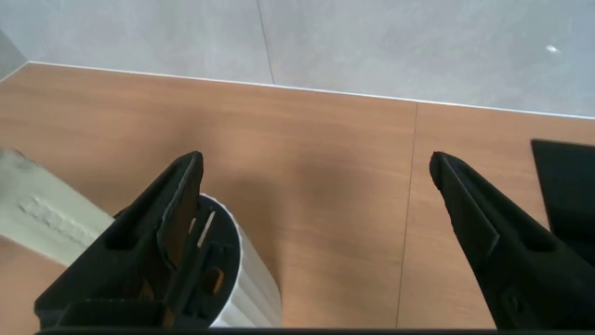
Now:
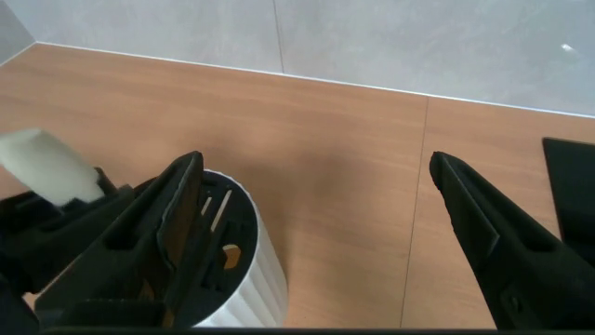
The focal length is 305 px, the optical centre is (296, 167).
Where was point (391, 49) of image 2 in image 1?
[378, 57]
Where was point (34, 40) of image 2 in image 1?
[27, 60]
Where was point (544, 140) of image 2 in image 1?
[532, 141]
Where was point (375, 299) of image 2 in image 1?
[368, 309]
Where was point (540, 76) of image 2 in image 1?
[526, 79]
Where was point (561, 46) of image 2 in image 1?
[547, 48]
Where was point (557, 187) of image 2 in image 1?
[547, 188]
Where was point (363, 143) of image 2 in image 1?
[354, 151]
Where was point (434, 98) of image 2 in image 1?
[423, 103]
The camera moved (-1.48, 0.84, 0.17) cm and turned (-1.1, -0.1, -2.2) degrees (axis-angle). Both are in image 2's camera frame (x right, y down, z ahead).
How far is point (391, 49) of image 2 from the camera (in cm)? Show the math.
In image 1: (378, 57)
Lens distortion: small
With the camera's turn undone = (378, 57) rotated by (1.1, 0.1, 2.2) degrees = (383, 54)
Disparity in x = 383 - 391 = -8 px, too small to triangulate
Estimated depth ≈ 56.9 cm
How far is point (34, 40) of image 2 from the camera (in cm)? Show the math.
In image 1: (27, 60)
Lens distortion: small
With the camera's turn undone = (27, 60) rotated by (1.1, 0.1, 2.2) degrees = (30, 43)
Disparity in x = 30 - 34 = -4 px, too small to triangulate
Estimated depth ≈ 87.8 cm
